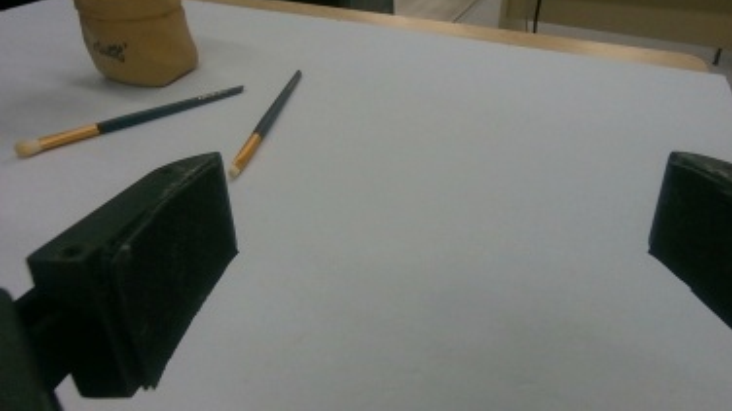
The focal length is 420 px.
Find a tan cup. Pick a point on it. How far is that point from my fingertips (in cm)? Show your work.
Where the fingertips would meet: pixel (445, 201), depth ≈ 11.2 cm
Tan cup: pixel (141, 49), depth ≈ 34.2 cm
Forward = object depth - fingertip depth = 34.2 - 11.2 = 23.0 cm
Right of the fingertips ≈ -23.0 cm
Down from the fingertips ≈ -11.0 cm
Distance = √(forward² + right² + down²) = √(23.0² + (-23.0)² + (-11.0)²) = 34.3 cm
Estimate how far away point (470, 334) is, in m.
0.183
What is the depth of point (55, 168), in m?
0.275
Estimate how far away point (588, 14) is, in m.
1.458
